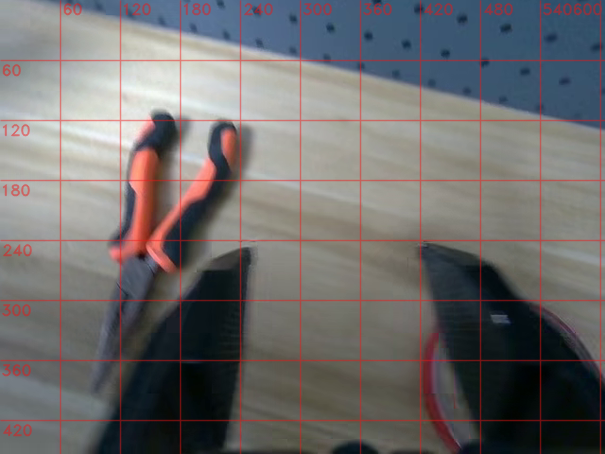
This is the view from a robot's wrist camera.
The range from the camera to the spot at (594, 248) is 0.211 meters.
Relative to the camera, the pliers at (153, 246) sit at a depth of 0.193 meters.
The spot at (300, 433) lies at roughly 0.172 meters from the camera.
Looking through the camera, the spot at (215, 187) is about 0.210 meters away.
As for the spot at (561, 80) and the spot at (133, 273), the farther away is the spot at (561, 80).
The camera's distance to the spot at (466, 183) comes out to 0.225 meters.
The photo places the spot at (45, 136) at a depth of 0.230 meters.
